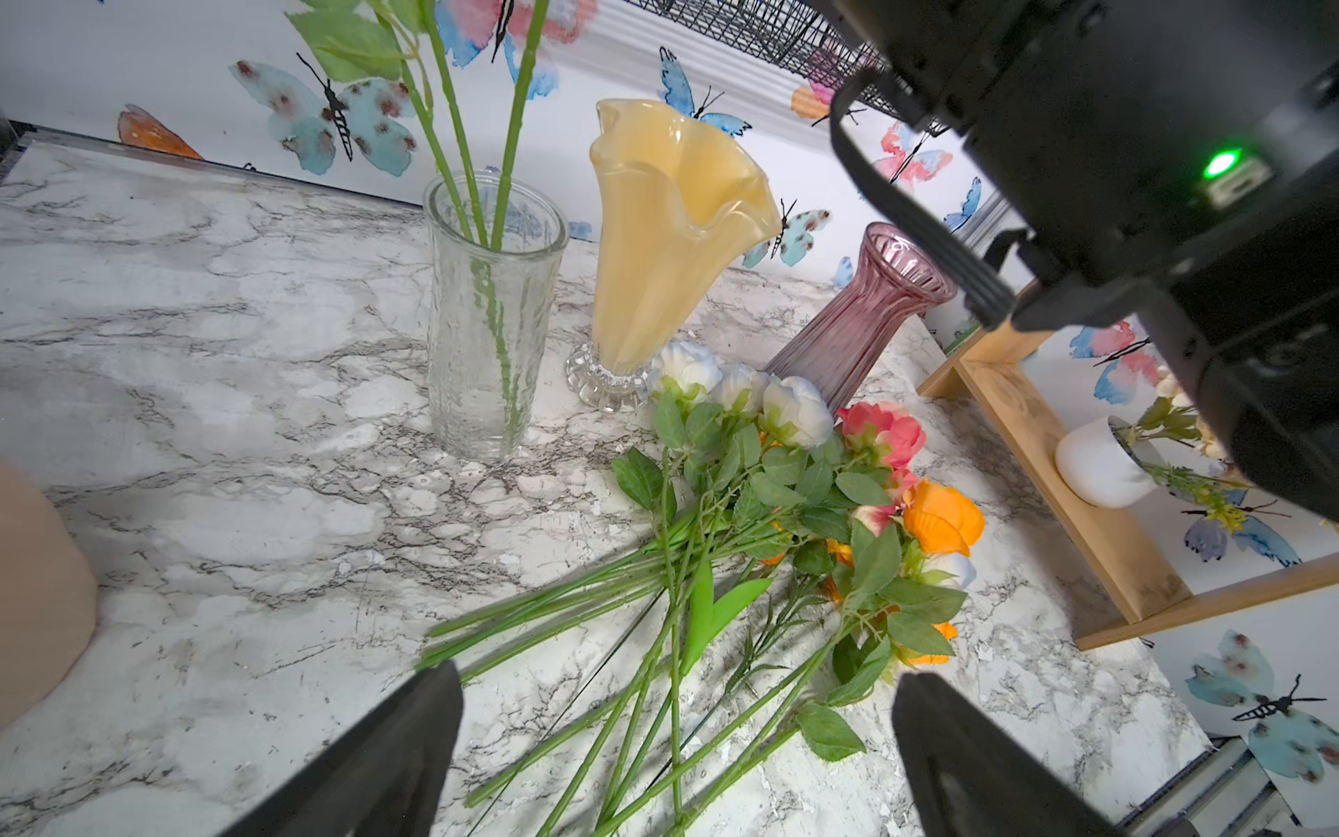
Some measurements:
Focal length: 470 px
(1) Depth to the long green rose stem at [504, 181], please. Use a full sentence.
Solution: The distance between the lens and the long green rose stem at [504, 181] is 271 millimeters.
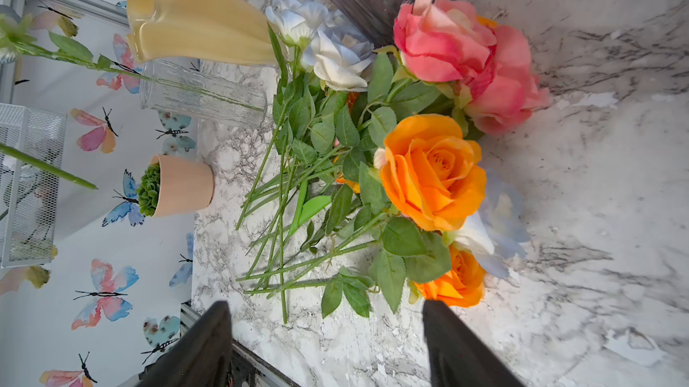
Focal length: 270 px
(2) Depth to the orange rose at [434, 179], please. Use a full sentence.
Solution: The distance between the lens and the orange rose at [434, 179] is 177 millimeters.
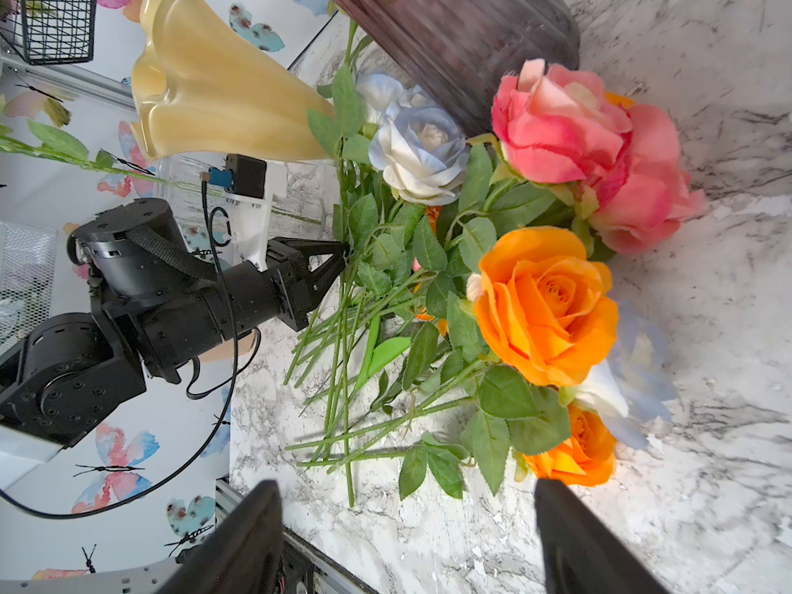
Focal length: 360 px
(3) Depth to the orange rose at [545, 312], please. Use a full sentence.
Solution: The distance between the lens and the orange rose at [545, 312] is 173 millimeters.
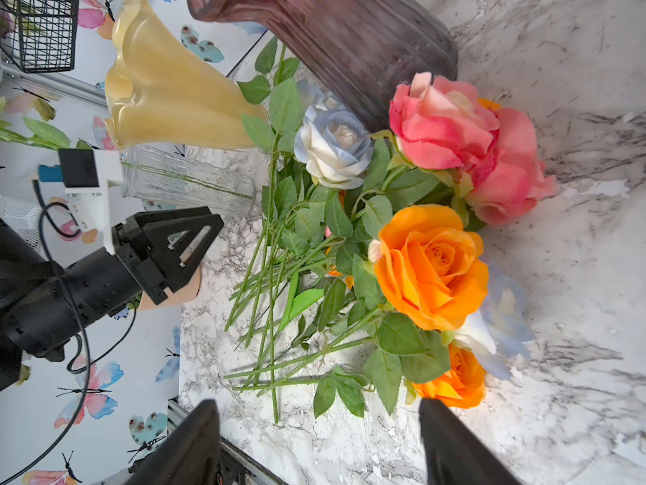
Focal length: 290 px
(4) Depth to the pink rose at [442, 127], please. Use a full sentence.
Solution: The distance between the lens and the pink rose at [442, 127] is 185 millimeters.
